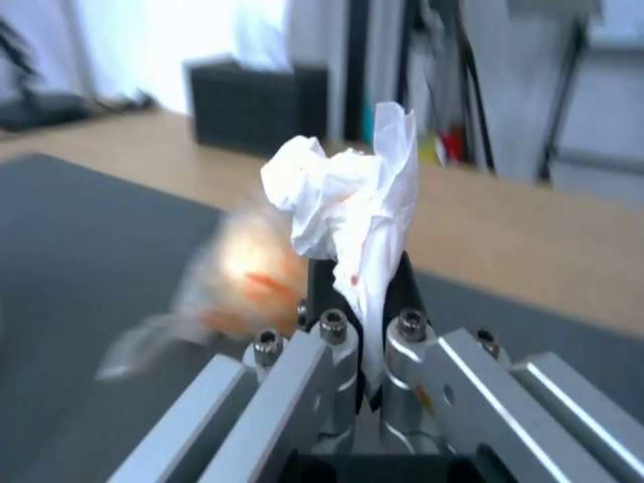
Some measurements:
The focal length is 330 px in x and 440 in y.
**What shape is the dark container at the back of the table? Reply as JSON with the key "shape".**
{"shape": "rectangular box"}

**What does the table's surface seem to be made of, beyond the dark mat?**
It seems to be made of light brown wood or a wood-look laminate.

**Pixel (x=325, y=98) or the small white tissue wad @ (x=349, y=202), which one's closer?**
the small white tissue wad @ (x=349, y=202)

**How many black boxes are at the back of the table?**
Just one.

